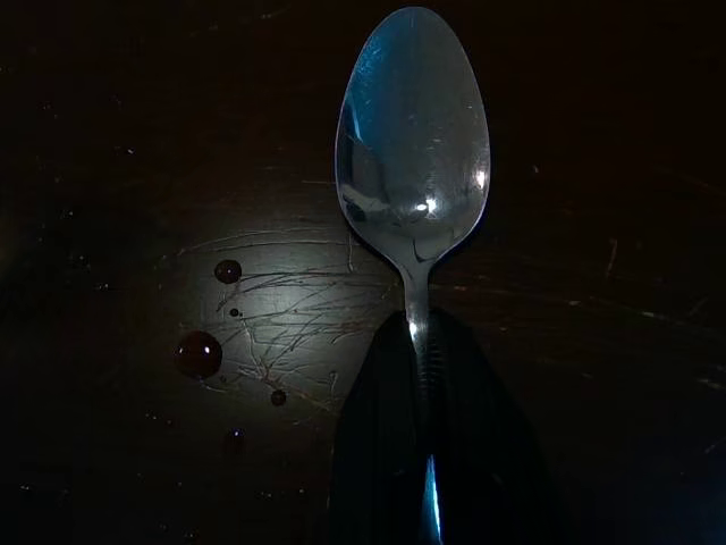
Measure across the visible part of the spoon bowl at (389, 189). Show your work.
Real size ≈ 3.6 cm
Edge pixels: (336, 189), (488, 189)
Apparent size = 488 − 336 = 152 px
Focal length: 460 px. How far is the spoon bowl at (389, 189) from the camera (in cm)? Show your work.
Depth = focal length × real size ÷ apparent size = 460 × 3.6 ÷ 152 = 10.9 cm
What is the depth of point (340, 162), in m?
0.11
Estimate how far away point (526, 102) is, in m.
0.13
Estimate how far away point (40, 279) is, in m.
0.13
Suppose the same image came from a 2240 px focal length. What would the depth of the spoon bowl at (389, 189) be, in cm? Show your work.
Depth = focal length × real size ÷ apparent size = 2240 × 3.6 ÷ 152 = 53.1 cm
